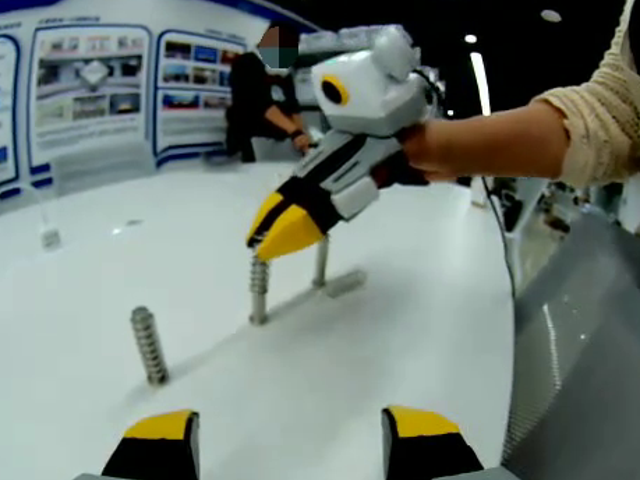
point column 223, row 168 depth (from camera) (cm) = 107
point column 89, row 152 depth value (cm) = 82
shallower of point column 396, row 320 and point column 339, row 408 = point column 339, row 408
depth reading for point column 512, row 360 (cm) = 22
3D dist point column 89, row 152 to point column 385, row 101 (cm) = 111
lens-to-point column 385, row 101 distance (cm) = 19
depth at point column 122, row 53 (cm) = 149
